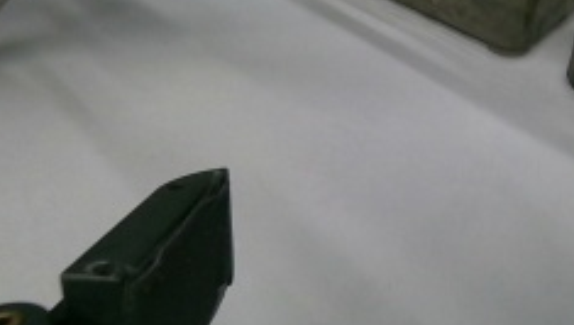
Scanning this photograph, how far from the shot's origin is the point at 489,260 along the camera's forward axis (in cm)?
15.2

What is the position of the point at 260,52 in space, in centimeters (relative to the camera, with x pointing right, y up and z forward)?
(-1.1, 4.9, 24.2)

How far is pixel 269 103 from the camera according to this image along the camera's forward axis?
0.217 metres

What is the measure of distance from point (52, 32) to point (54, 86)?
4.5cm

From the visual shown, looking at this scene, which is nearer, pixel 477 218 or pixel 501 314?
pixel 501 314

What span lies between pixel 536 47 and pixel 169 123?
0.506ft

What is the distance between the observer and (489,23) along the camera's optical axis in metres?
0.206

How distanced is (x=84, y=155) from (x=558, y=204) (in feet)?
0.568

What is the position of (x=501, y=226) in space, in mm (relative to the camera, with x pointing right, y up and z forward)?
(68, -20, 159)

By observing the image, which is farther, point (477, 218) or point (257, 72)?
point (257, 72)

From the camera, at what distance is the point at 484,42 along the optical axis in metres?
0.216

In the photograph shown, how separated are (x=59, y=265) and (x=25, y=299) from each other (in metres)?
0.013

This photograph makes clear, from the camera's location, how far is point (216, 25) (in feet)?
0.858

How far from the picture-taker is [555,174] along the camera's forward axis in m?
0.168

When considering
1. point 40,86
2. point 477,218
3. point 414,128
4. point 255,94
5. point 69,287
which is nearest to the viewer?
point 69,287

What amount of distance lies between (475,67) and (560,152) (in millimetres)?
54

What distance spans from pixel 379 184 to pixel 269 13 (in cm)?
12.1

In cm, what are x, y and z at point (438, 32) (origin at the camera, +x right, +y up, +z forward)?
(6.7, 5.8, 22.8)

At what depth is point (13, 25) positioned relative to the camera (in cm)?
29.1

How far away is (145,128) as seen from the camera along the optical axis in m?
0.221

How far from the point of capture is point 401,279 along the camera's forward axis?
0.155m

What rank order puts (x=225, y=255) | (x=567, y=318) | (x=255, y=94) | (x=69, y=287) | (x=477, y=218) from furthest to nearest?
(x=255, y=94)
(x=477, y=218)
(x=567, y=318)
(x=225, y=255)
(x=69, y=287)

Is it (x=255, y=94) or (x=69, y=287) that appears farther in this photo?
(x=255, y=94)
